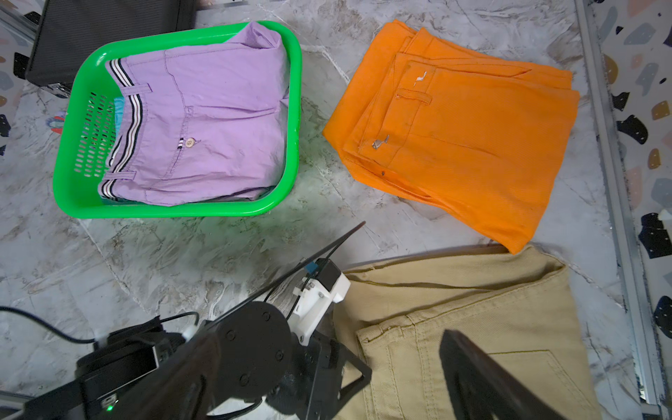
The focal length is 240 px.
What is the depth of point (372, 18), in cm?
43.0
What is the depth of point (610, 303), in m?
0.301
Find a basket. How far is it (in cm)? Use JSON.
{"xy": [87, 139], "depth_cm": 36.6}
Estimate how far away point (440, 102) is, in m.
0.349
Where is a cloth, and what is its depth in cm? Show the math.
Pixel: (449, 126)
Edge pixels: (353, 75), (558, 170)
Apparent span = sqrt((558 - 353)^2 + (170 - 75)^2) = 226 px
True span ≈ 32.0 cm
Distance = focal length * true span / apparent span = 240 * 32.0 / 226 = 34.0 cm
